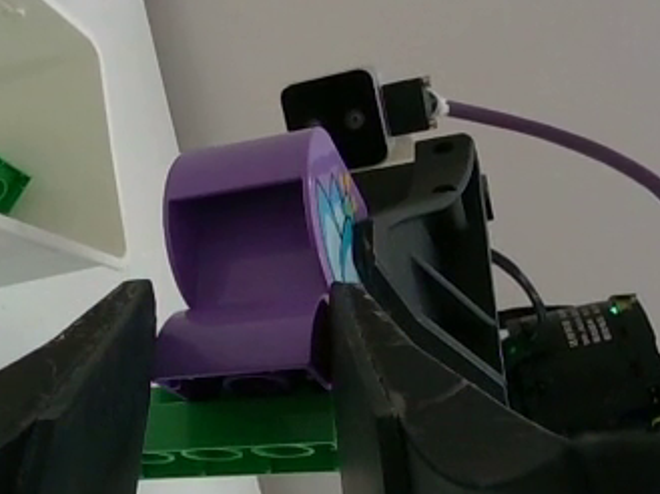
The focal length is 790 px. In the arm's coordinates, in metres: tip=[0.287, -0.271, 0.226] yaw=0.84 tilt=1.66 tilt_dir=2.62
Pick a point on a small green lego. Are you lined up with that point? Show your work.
Small green lego: pixel (227, 436)
Spot straight below the gripper: (246, 299)
Gap right in the image ≈ 0.014 m, ignoring height (the point only appears left of the landing spot because of the viewpoint)
Gap up in the image ≈ -0.020 m
Image right, in the arm's axes = (cos(yaw), sin(yaw)) = (cos(0.84), sin(0.84)) = (0.667, 0.745)
Image up, in the arm's axes = (-sin(yaw), cos(yaw)) = (-0.745, 0.667)
Move = gap right × image right + gap up × image up = 0.014 × (0.667, 0.745) + (-0.020) × (-0.745, 0.667) = (0.024, -0.003) m
Target = tip + move = (0.287, -0.271) + (0.024, -0.003) = (0.311, -0.274) m
Length of the move = √(0.024² + (-0.003)²) = 0.024 m
Lined up (within 0.02 m)? 0.024 ≥ 0.02, so no
